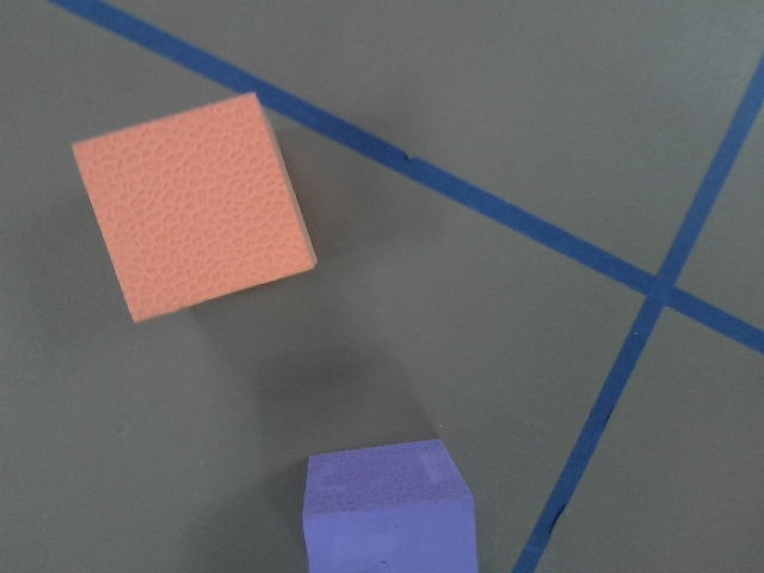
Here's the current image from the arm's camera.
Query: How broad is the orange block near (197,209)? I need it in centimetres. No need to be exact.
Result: 6cm
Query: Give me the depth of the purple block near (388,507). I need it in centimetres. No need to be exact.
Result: 18cm
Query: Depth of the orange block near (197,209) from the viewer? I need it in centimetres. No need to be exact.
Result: 17cm
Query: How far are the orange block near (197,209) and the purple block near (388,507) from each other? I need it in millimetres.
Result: 115mm
